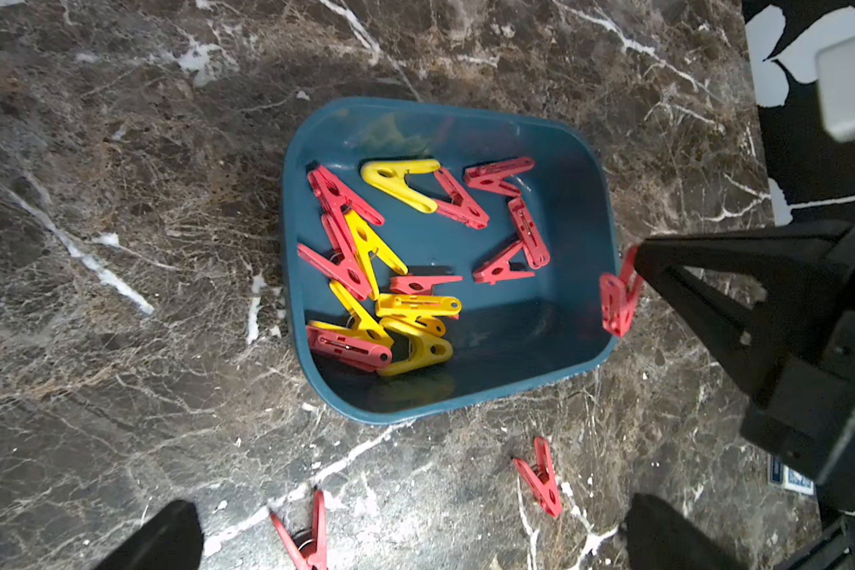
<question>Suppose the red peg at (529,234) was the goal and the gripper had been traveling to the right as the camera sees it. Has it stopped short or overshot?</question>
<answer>stopped short</answer>
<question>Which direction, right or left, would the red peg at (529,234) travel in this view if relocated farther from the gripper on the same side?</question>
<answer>right</answer>
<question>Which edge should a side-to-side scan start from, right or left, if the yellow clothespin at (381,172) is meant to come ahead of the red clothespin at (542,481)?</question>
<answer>left</answer>
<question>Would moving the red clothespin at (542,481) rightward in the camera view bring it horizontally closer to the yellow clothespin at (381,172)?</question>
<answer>no</answer>
